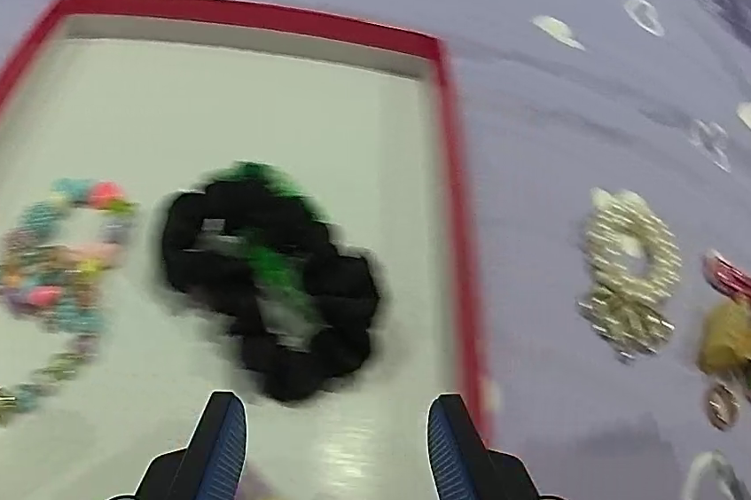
**Question:** To grab the red-rimmed tray at (146,93), should the gripper move toward the left or right side of the image? Return JSON.
**Answer:** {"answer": "left"}

**Question:** Where, right or left, would the red-rimmed tray at (146,93) be in a top-bottom flipped copy of the picture? Return JSON.
**Answer:** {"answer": "left"}

